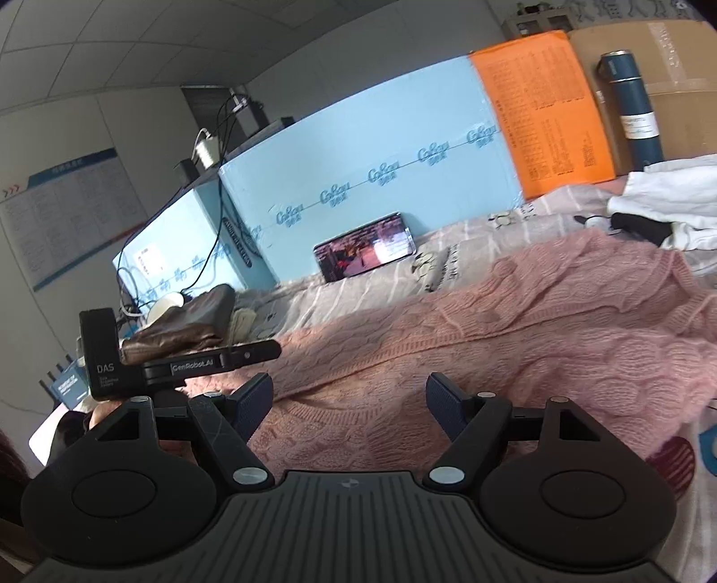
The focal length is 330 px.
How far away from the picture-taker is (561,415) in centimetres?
7.6

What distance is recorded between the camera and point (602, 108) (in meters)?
0.37

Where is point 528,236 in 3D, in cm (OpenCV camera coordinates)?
(21.2, -7.3, 34.6)

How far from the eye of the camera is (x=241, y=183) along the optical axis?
534mm

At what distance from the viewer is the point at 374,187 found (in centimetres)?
51.2

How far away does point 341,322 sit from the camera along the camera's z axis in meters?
0.37

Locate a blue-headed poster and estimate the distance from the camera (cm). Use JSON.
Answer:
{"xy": [67, 211], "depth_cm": 168.0}

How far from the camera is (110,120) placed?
203.6 centimetres

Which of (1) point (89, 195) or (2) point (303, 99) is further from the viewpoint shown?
(2) point (303, 99)

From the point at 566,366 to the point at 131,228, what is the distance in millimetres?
2772

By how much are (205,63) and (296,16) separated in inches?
42.47

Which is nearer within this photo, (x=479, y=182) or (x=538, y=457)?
(x=538, y=457)

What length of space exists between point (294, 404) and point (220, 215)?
467 mm

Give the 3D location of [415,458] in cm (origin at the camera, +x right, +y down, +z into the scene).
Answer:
(3.8, 8.8, 16.8)

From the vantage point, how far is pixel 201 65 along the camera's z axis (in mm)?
2656

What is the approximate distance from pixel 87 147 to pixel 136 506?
116.36 inches

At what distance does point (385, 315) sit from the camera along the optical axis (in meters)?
0.34

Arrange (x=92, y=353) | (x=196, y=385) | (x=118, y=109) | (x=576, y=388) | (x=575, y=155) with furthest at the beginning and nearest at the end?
(x=118, y=109), (x=575, y=155), (x=196, y=385), (x=92, y=353), (x=576, y=388)
